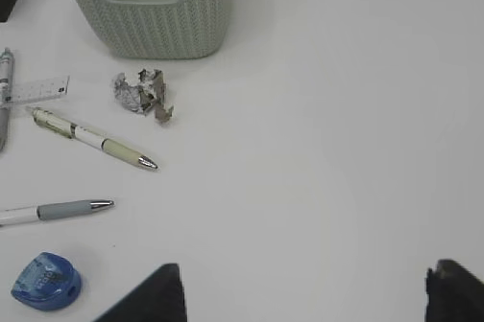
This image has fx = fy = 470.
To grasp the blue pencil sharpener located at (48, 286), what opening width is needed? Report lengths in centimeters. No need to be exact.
approximately 4 centimeters
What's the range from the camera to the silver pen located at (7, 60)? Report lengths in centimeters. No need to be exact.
approximately 48 centimeters
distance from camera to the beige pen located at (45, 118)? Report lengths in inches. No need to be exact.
approximately 17 inches
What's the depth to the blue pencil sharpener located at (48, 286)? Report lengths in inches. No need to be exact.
approximately 13 inches
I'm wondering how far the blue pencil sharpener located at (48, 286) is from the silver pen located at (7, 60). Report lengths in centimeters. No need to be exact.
approximately 28 centimeters
